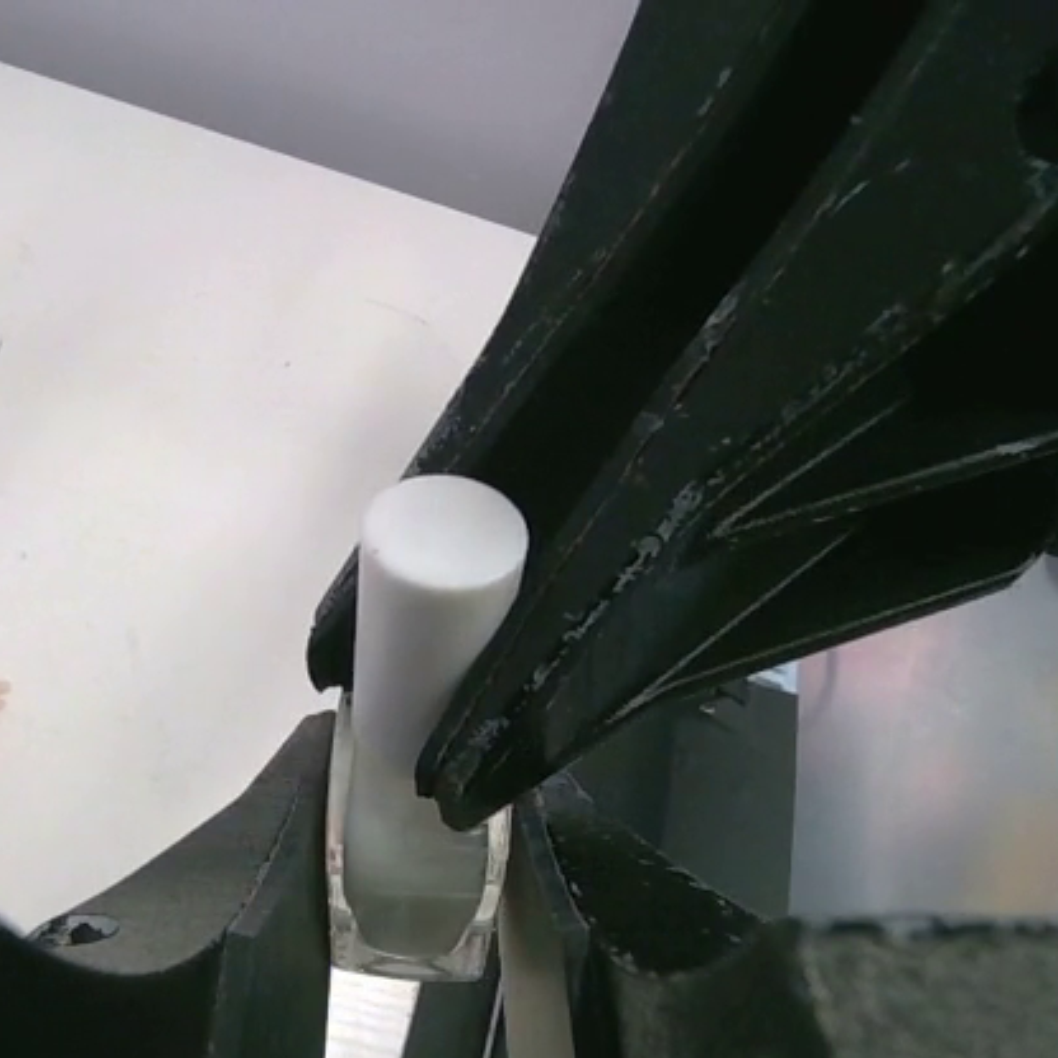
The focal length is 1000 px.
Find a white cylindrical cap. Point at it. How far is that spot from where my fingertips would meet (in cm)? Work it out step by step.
Where the fingertips would meet: at (418, 740), depth ≈ 14.9 cm
White cylindrical cap: at (443, 540), depth ≈ 9.3 cm
Ahead = object depth - fingertip depth = 9.3 - 14.9 = -5.6 cm
Right of the fingertips ≈ 0.3 cm
Down from the fingertips ≈ -2.5 cm
Straight-line distance = √(ahead² + right² + down²) = √((-5.6)² + 0.3² + (-2.5)²) = 6.1 cm
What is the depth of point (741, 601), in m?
0.10
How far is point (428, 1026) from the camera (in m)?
0.44
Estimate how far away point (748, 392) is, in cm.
8.4
